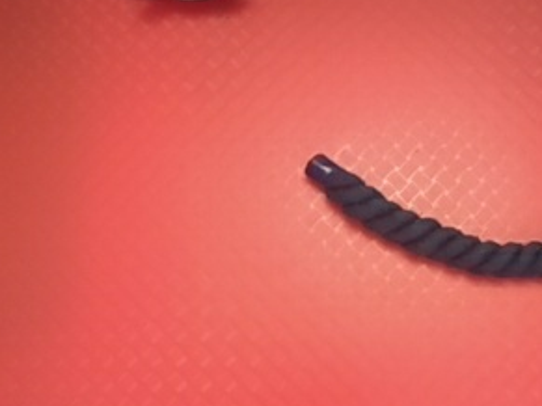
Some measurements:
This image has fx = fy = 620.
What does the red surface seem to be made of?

It seems to be textured plastic or vinyl.

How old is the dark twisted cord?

I can't tell its age from the photo.

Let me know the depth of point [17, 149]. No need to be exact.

32 cm.

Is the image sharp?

No, it's somewhat soft and blurry.

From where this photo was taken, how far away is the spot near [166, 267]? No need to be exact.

30 cm.

